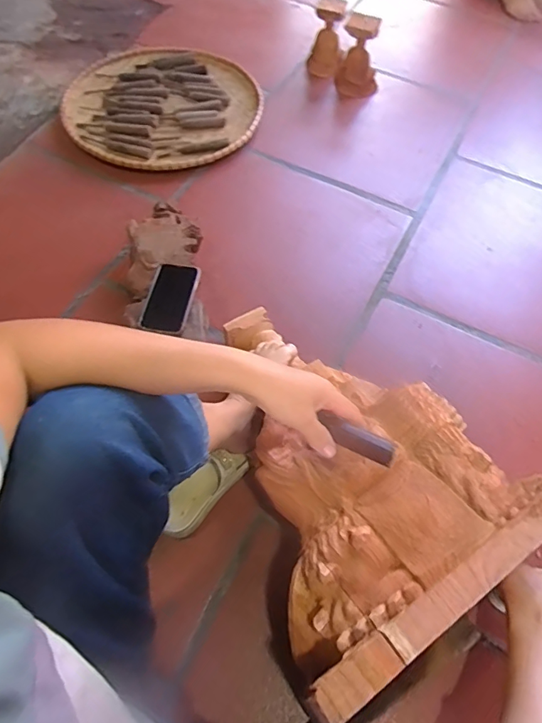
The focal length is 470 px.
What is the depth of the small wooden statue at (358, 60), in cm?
126.4
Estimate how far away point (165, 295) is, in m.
0.819
